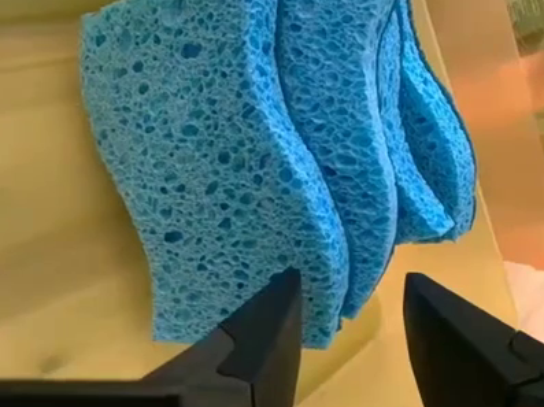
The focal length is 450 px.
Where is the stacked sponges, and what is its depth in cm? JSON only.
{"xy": [277, 145], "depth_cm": 11.3}
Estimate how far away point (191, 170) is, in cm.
12.3
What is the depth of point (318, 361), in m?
0.20
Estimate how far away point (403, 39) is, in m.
0.14
